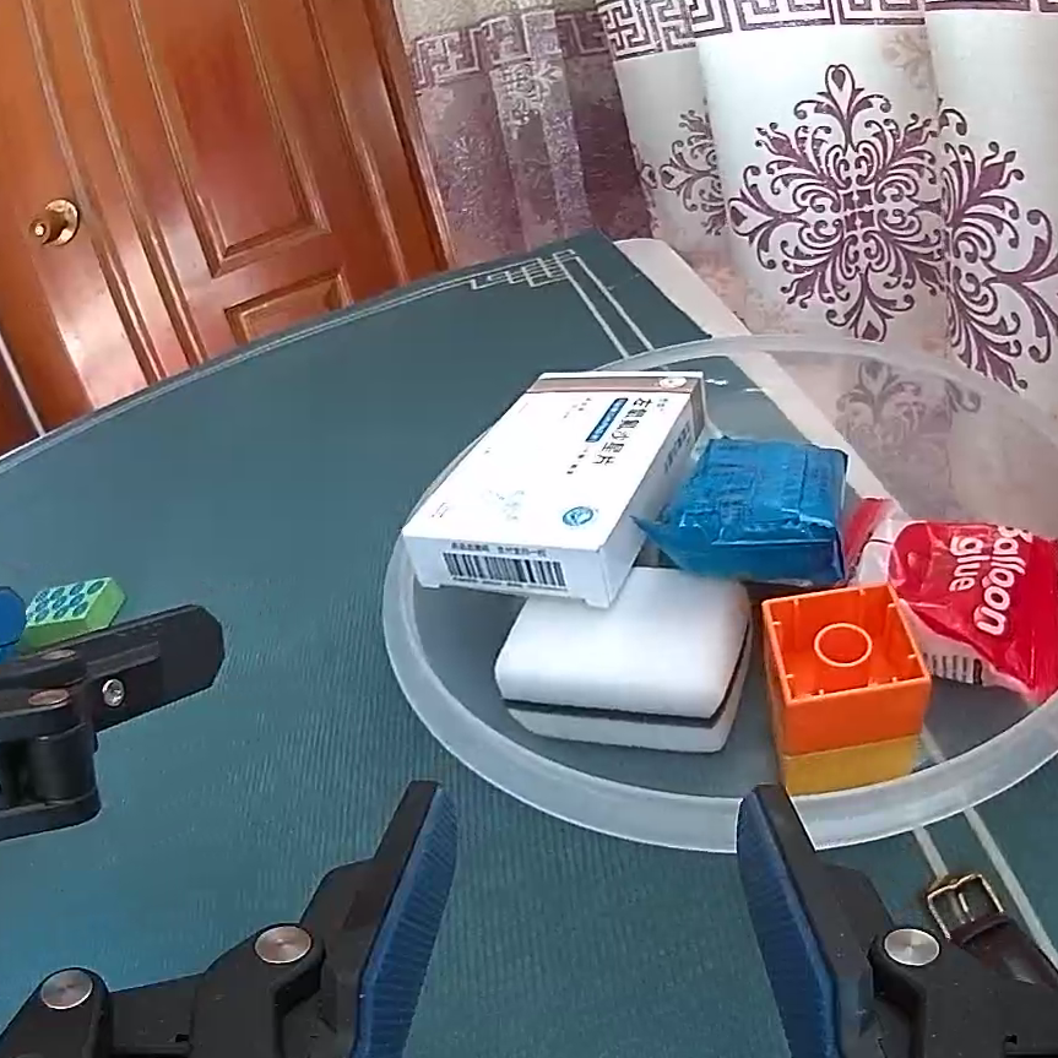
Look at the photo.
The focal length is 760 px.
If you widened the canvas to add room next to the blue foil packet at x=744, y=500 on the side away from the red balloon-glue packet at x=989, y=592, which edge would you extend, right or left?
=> Left.
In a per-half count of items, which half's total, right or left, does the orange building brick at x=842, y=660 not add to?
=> Left.
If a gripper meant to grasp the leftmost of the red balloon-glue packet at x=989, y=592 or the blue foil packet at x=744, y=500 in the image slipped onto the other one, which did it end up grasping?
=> The red balloon-glue packet.
